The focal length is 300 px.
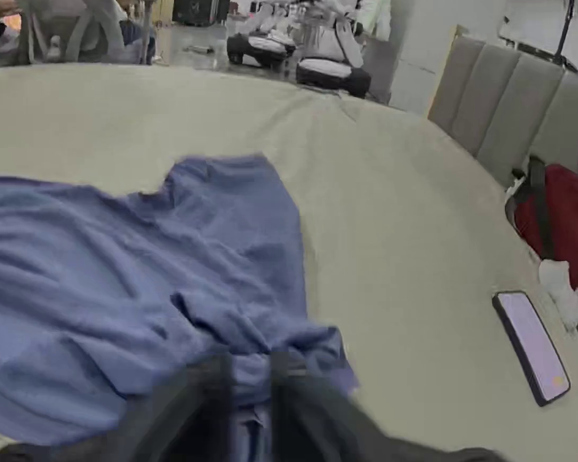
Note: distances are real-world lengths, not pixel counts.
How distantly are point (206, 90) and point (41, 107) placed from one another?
40.1cm

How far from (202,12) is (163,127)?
6978 mm

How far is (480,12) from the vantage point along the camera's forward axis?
2.061m

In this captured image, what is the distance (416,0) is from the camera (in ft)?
6.974

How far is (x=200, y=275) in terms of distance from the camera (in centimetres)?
25.3

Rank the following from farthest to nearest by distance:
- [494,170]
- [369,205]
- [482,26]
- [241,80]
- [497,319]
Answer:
[482,26] > [241,80] > [494,170] > [369,205] > [497,319]

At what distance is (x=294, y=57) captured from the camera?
3362 millimetres

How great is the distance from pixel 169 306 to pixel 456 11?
10.898 feet

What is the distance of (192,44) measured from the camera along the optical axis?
3807 millimetres

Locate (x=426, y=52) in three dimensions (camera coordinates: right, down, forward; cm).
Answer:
(139.2, -169.7, 242.3)

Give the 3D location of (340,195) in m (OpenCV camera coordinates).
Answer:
(0.074, -0.050, 0.428)

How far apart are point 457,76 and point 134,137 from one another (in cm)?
96.9

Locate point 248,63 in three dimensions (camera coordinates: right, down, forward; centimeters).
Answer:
(-43.3, -194.5, 314.3)

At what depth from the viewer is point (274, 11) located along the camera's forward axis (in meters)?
2.897

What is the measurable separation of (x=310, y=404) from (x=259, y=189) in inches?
12.20

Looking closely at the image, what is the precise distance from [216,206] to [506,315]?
1.252 ft

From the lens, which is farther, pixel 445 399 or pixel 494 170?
pixel 494 170

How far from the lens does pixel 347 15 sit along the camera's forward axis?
220.3cm

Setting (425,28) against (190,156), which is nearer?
(190,156)

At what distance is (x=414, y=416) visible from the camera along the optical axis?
0.209 m

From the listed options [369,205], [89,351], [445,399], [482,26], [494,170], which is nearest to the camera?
[89,351]

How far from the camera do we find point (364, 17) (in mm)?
2501

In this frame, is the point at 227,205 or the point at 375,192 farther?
the point at 375,192
